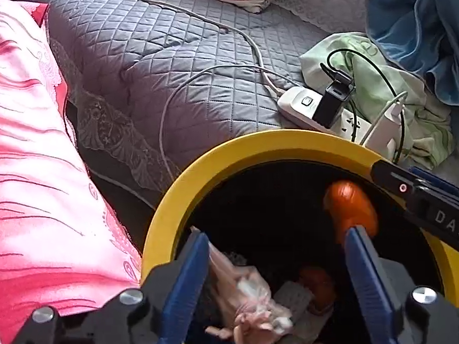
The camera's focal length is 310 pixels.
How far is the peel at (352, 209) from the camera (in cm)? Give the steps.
Actual size ≈ 4.0 cm
Opposite edges: (330, 217), (371, 203)
Apparent size = sqrt((371 - 330)^2 + (217 - 203)^2) = 43 px
Depth = focal length * actual size / apparent size = 310 * 4.0 / 43 = 28.8 cm
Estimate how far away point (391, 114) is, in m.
0.414
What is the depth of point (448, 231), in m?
0.142
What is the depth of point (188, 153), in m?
0.460
